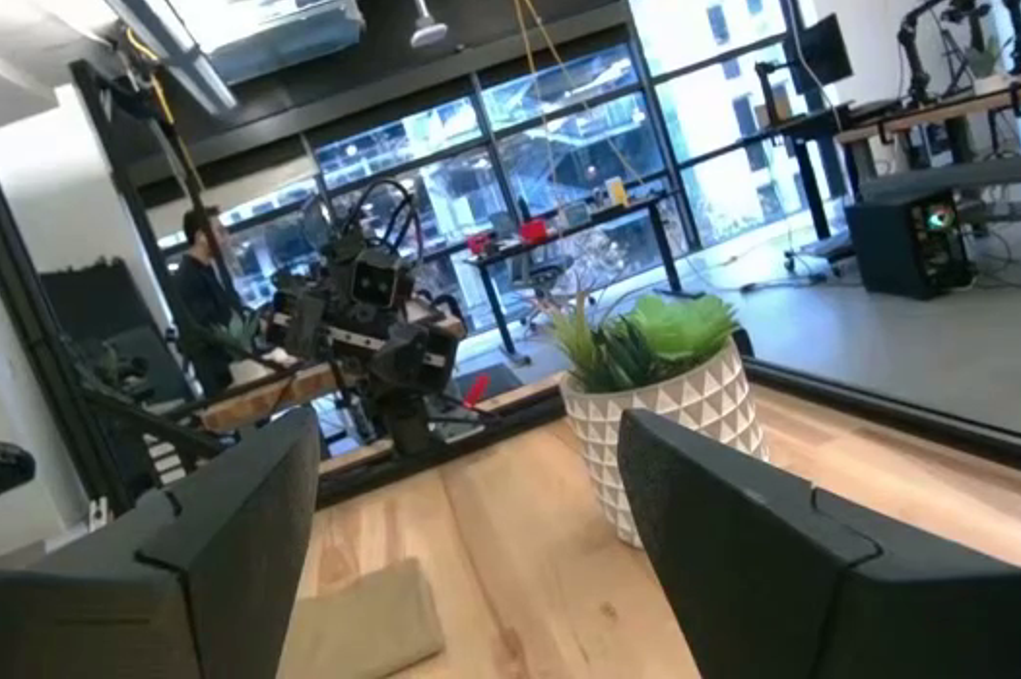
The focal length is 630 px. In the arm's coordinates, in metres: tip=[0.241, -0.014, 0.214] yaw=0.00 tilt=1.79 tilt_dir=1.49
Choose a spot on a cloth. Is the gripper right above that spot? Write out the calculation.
Cloth: pixel (365, 629)
Where the gripper would land: below the picture
Gap right in the picture ≈ -0.141 m
Gap up in the picture ≈ 0.346 m
Picture right, in the arm's axes = (cos(yaw), sin(yaw)) = (cos(0.00), sin(0.00)) = (1.000, 0.000)
Picture up, in the arm's axes = (-sin(yaw), cos(yaw)) = (0.000, 1.000)
Move = gap right * picture right + gap up * picture up = -0.141 * (1.000, 0.000) + 0.346 * (0.000, 1.000) = (-0.141, 0.346) m
New position = tip + move = (0.241, -0.014) + (-0.141, 0.346) = (0.100, 0.332) m
Distance to move = sqrt((-0.141)^2 + 0.346^2) = 0.374 m
Lined up (within 0.02 m)? 0.374 >= 0.02, so no
